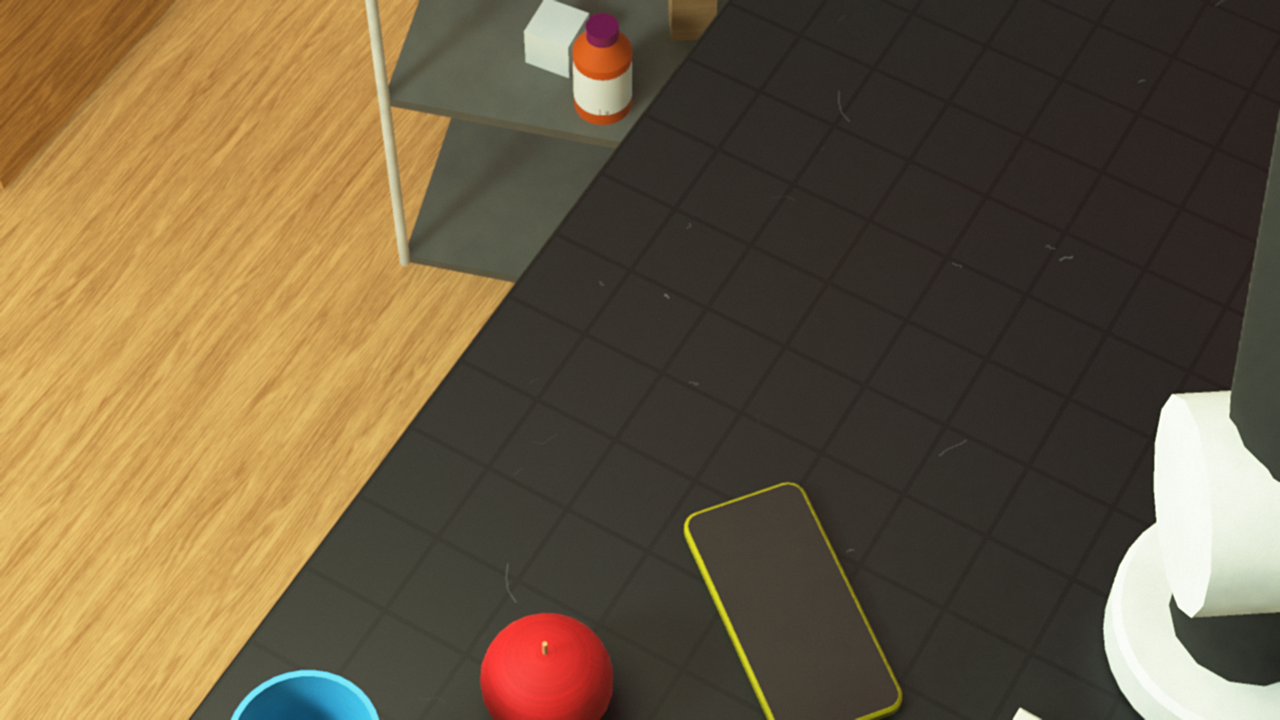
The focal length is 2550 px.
For this image, determine the depth of the spot at pixel (x=1114, y=615).

~1.35 metres

If you stretched a string from the spot at pixel (x=738, y=625) straight to the spot at pixel (x=1114, y=615), how long would it be?

~0.20 metres

what is distance between the phone at pixel (x=791, y=609) and the spot at pixel (x=425, y=560)

~0.20 metres

i need the depth for the phone at pixel (x=791, y=609)

~1.37 metres

Report the depth value at the spot at pixel (x=1204, y=614).

~1.23 metres

